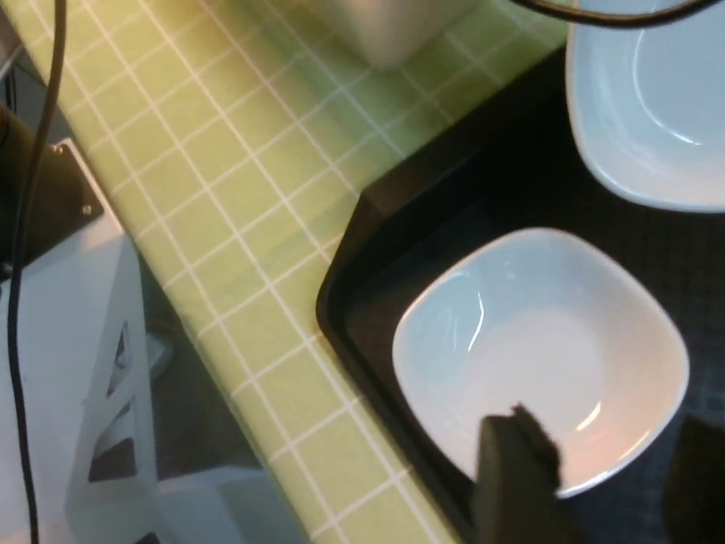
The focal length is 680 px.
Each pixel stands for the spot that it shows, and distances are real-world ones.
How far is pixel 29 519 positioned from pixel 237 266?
0.26 m

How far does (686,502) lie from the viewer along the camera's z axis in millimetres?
113

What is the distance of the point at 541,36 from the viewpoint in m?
0.45

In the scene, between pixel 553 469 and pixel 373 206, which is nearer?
pixel 553 469

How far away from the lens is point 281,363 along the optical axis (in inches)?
16.06

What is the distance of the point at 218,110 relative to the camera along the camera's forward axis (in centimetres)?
49.0

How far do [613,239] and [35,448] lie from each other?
429 mm

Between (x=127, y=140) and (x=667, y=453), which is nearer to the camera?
(x=667, y=453)

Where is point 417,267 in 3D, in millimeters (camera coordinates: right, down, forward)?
(32, -2, 406)

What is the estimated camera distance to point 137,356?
554 mm

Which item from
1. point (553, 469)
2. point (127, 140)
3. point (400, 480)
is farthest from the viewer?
point (127, 140)

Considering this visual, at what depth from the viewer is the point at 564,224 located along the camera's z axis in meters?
0.39

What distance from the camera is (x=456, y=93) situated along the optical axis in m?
0.45

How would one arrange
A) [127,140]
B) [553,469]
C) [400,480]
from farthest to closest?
1. [127,140]
2. [400,480]
3. [553,469]

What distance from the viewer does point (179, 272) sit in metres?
0.45

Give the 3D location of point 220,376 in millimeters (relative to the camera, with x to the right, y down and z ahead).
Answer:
(-88, 64, 417)

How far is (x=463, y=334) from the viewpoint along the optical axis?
36.9 cm

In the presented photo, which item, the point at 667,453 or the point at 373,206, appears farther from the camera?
the point at 373,206

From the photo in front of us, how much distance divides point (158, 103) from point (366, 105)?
0.535 feet

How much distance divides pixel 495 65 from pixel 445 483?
0.26 metres

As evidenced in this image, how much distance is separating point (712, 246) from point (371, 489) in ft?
0.71

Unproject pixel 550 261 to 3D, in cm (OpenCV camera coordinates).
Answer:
(9.8, -0.6, 36.6)

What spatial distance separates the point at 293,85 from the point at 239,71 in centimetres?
4.7
